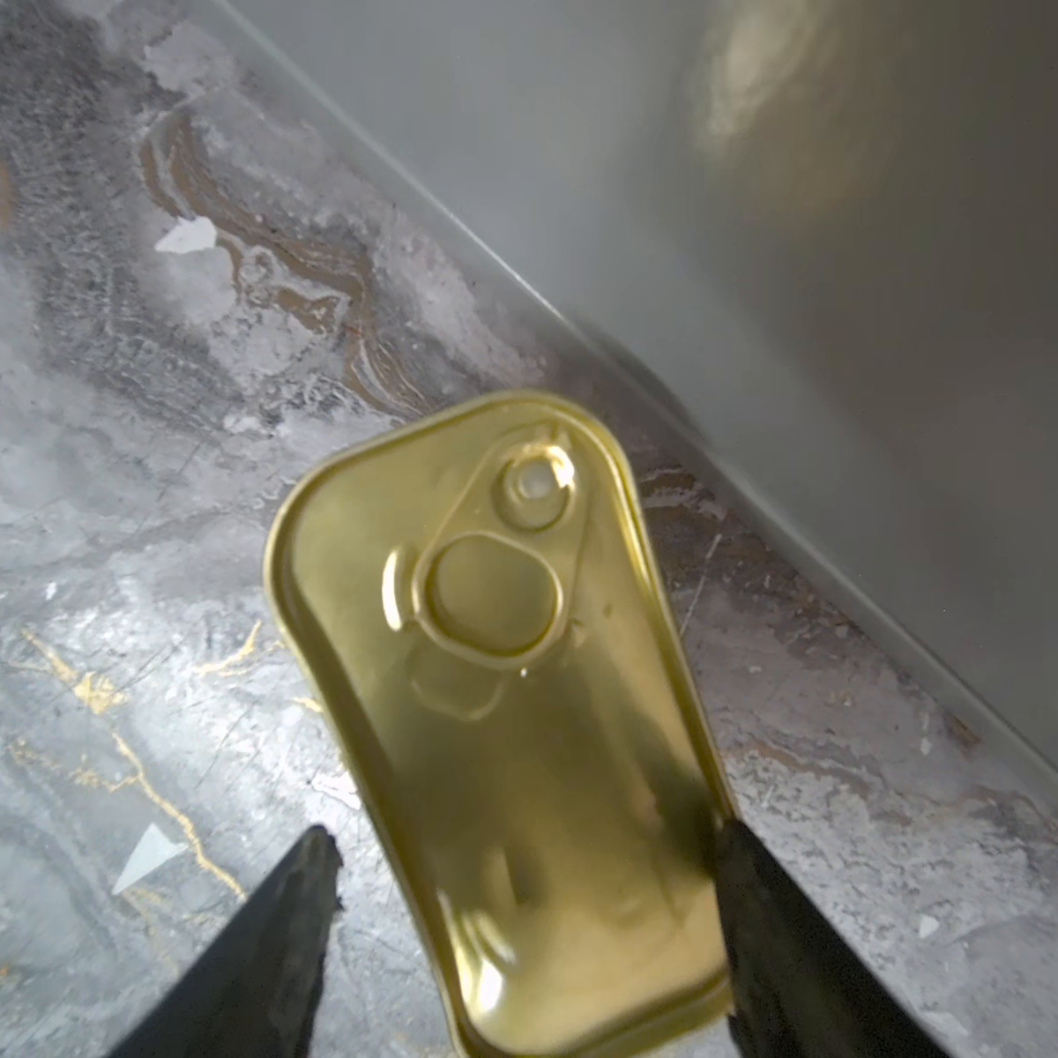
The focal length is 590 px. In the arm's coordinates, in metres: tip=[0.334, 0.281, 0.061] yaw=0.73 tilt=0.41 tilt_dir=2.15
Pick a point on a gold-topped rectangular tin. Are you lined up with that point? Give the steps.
Gold-topped rectangular tin: at (503, 714)
Where the gripper would land: (515, 856)
Error right in the image ≈ -0.003 m
Error up in the image ≈ 0.023 m
Image right, in the arm's axes = (cos(yaw), sin(yaw)) = (cos(0.73), sin(0.73)) = (0.745, 0.667)
Image up, in the arm's axes = (-sin(yaw), cos(yaw)) = (-0.667, 0.745)
Move = error right * image right + error up * image up = -0.003 * (0.745, 0.667) + 0.023 * (-0.667, 0.745) = (-0.018, 0.015) m
Target = tip + move = (0.334, 0.281) + (-0.018, 0.015) = (0.316, 0.296) m
Distance to move = sqrt((-0.018)^2 + 0.015^2) = 0.023 m
Lined up (within 0.02 m)? 0.023 >= 0.02, so no
